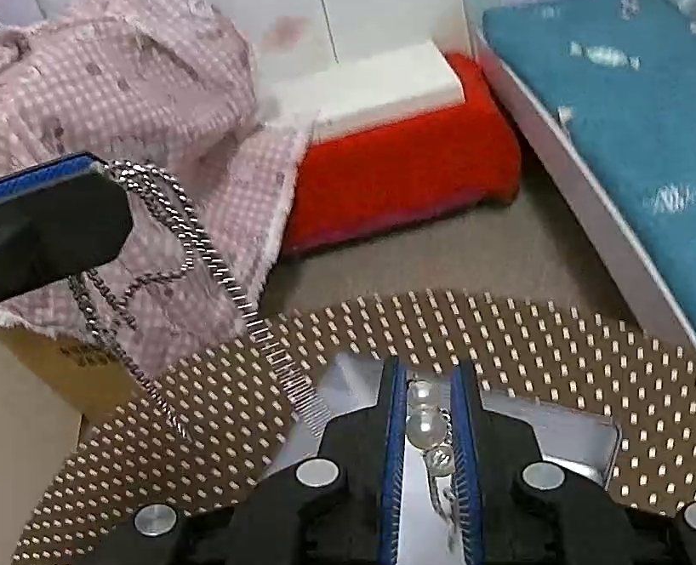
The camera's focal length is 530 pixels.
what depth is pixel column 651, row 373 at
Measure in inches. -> Close to 10.7 in.
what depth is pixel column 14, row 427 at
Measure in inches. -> Close to 38.6 in.
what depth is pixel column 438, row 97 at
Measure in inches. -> Close to 45.1 in.
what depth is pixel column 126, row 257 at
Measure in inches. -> Close to 31.2 in.
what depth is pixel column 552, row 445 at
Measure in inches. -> Close to 8.1 in.
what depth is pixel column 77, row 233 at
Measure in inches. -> Close to 3.5 in.
